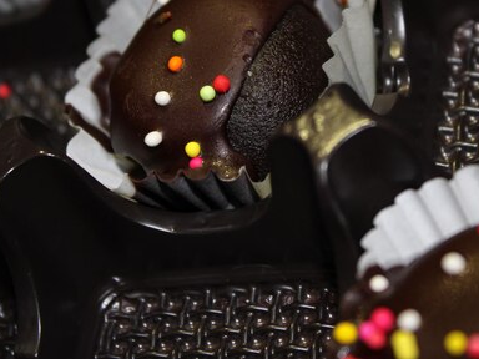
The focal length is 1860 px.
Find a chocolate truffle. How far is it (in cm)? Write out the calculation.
Position in the image: (216, 77)
Opposite edges: (116, 152), (311, 3)
Size in the image = √((311 − 116)² + (152 − 3)²) = 245 px
True size ≈ 3.2 cm
Depth = focal length × true size ÷ size in the image = 1860 × 3.2 ÷ 245 = 24.3 cm
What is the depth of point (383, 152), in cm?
21.8
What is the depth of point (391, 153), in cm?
21.8
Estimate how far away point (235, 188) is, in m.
0.235
